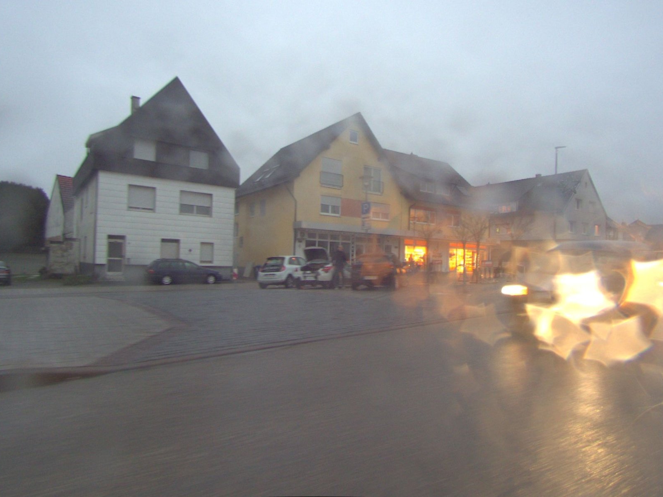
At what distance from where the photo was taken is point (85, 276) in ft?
72.6

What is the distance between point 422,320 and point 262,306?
11.3ft

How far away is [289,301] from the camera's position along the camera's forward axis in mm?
9777

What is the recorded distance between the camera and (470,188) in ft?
145

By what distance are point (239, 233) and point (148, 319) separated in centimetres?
3050

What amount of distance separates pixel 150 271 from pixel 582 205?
169ft

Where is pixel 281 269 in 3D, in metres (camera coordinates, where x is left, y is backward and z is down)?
(2.32, -18.79, 0.91)

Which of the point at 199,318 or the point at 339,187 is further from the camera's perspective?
the point at 339,187

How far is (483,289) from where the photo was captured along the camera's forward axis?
15.1m

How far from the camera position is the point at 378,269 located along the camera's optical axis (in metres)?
15.3

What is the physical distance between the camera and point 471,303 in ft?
35.6

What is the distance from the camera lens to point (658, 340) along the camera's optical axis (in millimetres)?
7325

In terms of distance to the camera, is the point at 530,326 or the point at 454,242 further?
the point at 454,242

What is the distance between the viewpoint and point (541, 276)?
8.18 m

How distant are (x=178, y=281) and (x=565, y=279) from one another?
66.0 ft

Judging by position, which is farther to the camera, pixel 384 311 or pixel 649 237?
pixel 649 237

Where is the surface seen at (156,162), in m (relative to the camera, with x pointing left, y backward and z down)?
(11.00, -25.25, -5.17)

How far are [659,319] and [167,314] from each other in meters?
10.7

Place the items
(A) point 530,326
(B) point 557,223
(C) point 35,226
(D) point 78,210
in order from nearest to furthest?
(A) point 530,326
(D) point 78,210
(C) point 35,226
(B) point 557,223

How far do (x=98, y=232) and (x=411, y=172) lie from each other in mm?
26526

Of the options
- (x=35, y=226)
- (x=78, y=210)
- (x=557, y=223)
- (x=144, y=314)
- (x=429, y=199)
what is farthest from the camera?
(x=557, y=223)

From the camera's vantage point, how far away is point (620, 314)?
808 centimetres

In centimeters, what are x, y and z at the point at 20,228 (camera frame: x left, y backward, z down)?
(3409, -4352, -208)
